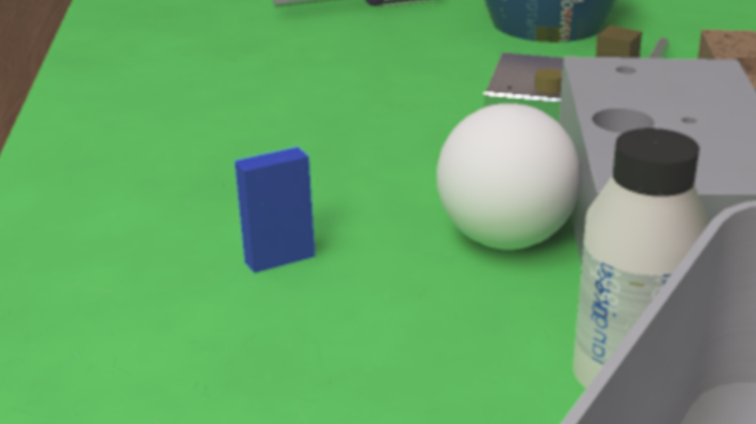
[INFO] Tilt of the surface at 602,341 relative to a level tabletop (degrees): 90 deg
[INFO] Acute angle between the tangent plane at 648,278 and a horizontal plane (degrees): 89 deg
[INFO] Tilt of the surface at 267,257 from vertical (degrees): 0 deg
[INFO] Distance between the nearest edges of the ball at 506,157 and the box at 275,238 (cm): 6 cm
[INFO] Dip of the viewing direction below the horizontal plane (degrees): 28 deg
